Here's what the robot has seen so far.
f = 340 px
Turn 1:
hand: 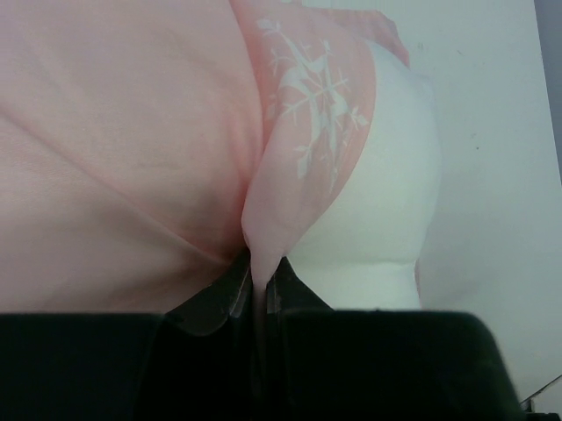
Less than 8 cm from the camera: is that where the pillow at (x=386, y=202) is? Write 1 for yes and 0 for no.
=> 0
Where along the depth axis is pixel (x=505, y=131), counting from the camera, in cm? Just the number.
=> 46.1
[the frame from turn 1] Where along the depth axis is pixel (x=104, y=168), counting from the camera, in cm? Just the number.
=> 16.0
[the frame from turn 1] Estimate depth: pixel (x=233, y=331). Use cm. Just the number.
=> 7.2
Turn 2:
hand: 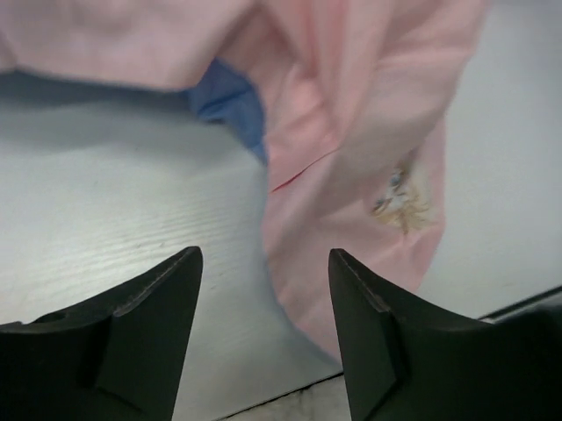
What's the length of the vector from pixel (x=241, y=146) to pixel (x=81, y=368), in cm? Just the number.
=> 20.2
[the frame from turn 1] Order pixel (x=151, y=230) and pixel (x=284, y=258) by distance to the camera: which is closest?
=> pixel (x=284, y=258)
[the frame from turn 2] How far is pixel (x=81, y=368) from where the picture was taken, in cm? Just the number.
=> 6.2
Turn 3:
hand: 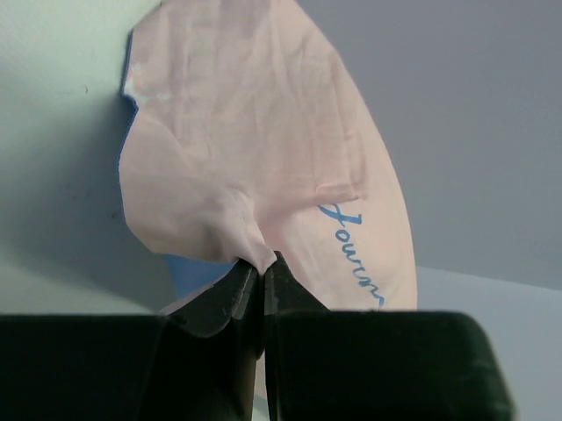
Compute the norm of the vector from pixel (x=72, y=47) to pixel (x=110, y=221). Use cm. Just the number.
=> 13.4
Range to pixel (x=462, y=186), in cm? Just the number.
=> 69.0
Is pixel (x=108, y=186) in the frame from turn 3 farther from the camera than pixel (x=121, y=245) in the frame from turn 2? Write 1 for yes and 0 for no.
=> 1
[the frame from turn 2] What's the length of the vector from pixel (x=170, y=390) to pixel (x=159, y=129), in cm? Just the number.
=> 17.8
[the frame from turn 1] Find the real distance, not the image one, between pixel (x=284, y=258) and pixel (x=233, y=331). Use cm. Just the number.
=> 5.6
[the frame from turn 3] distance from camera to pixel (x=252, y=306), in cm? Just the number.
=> 8.5
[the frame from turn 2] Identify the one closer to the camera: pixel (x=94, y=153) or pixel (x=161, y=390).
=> pixel (x=161, y=390)
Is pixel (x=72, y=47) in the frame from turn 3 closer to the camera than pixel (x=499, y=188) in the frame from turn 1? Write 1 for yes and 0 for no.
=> 1
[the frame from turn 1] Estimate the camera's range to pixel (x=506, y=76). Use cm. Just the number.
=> 47.0
